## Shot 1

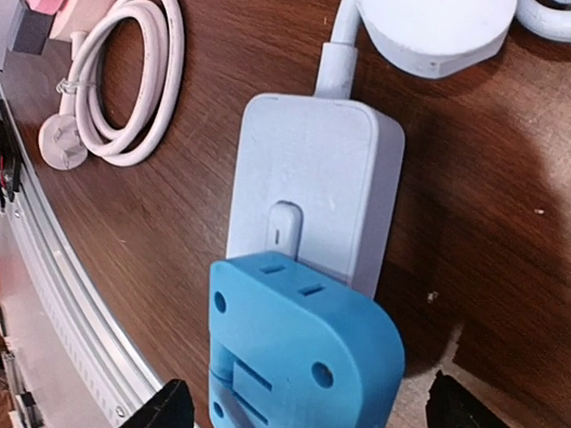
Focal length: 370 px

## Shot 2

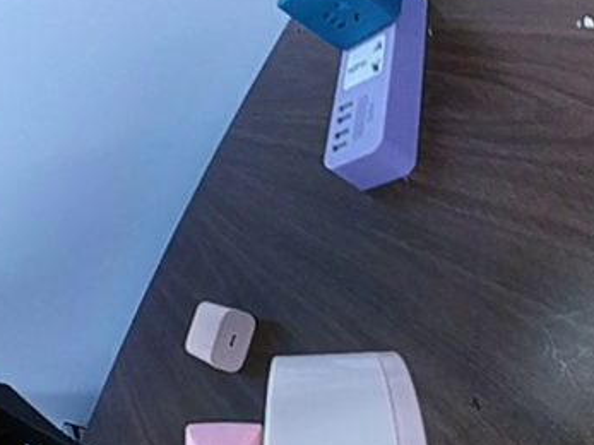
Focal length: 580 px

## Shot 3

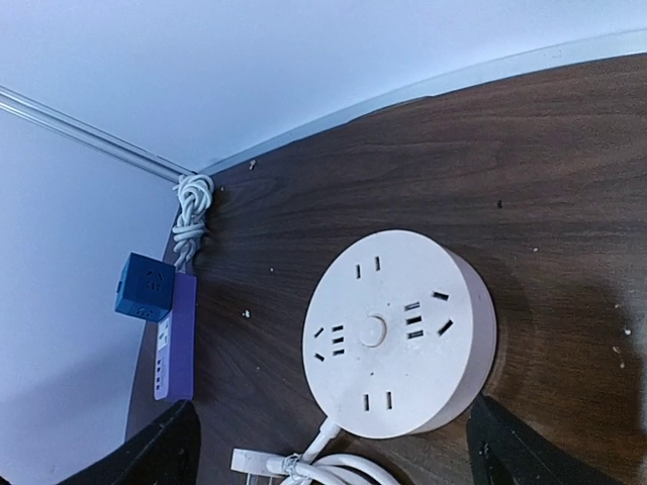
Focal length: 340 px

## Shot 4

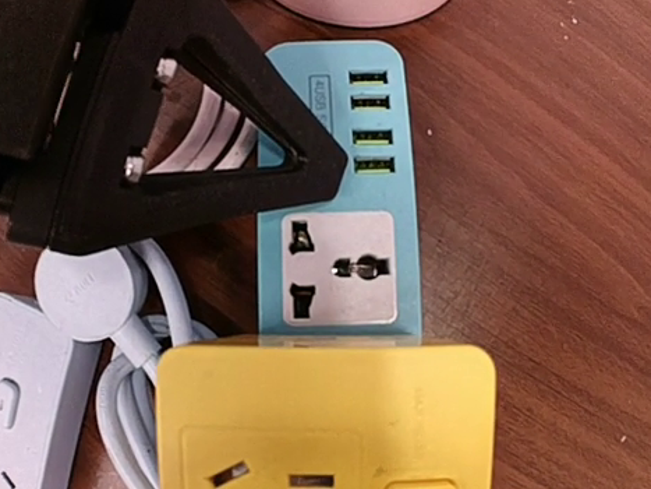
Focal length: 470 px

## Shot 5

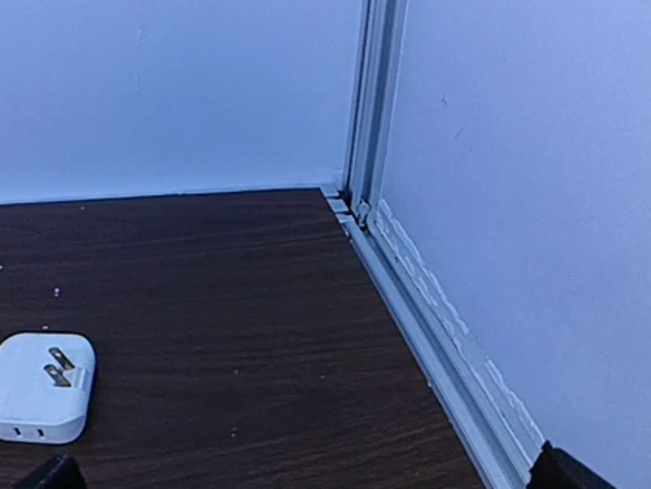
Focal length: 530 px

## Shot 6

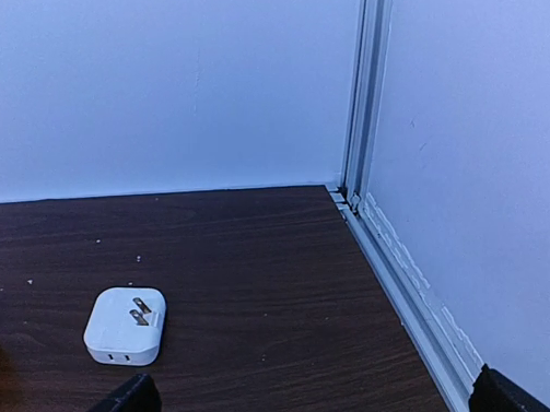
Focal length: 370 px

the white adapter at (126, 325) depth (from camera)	246 mm
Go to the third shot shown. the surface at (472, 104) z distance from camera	188 mm
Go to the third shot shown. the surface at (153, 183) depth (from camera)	614 mm
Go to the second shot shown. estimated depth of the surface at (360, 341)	317 mm
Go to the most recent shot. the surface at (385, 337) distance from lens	264 mm
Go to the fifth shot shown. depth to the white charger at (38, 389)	230 mm
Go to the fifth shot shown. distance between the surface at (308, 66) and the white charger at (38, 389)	345 mm
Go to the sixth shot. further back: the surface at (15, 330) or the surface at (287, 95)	the surface at (287, 95)
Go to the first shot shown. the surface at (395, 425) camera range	116 mm
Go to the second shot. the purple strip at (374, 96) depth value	349 mm
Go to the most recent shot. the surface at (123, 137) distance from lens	438 mm
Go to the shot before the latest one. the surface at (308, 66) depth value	450 mm
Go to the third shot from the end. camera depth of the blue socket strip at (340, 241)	142 mm
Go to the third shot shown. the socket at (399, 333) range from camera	144 mm
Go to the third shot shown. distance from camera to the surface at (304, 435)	200 mm
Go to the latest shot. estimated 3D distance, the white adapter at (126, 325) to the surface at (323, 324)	148 mm
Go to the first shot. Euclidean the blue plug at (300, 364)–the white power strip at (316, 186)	44 mm
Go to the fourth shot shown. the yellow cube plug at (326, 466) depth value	72 mm
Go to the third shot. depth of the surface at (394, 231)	166 mm
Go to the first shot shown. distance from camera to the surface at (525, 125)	84 mm
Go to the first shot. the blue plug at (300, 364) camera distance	72 mm
